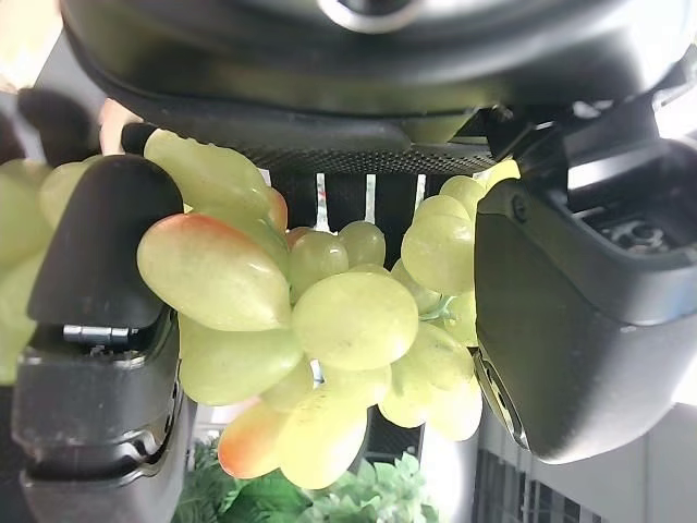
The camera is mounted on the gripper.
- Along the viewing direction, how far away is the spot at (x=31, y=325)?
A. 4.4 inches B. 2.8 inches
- B
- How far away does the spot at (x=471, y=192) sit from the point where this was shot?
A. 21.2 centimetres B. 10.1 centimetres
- B
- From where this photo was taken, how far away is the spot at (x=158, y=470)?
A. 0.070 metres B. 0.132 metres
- A
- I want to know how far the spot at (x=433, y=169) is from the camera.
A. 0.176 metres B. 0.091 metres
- B
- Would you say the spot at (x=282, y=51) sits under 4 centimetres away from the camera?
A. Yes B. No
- B
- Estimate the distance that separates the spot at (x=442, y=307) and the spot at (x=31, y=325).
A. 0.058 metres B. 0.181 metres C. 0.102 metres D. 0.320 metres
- C
